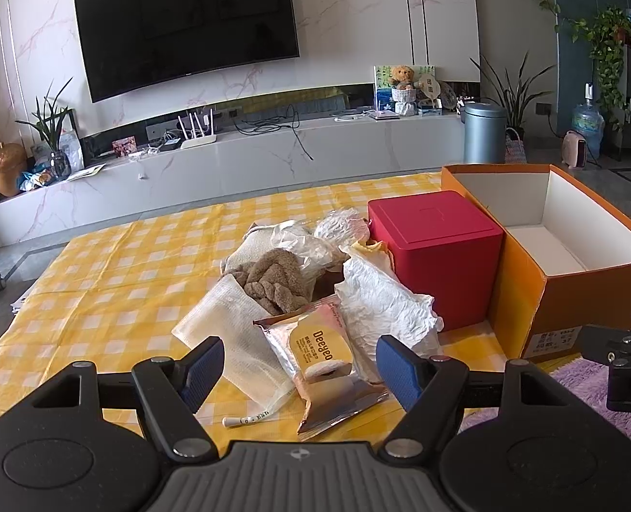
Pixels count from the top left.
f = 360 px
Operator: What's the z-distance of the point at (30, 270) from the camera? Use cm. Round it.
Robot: 147 cm
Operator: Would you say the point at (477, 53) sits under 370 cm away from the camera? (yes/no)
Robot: Yes
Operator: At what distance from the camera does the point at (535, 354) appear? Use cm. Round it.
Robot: 31 cm
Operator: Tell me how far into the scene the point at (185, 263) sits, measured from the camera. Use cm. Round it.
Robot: 55 cm
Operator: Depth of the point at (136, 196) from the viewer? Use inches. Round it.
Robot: 71 in
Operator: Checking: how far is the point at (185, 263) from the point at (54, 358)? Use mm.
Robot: 259 mm
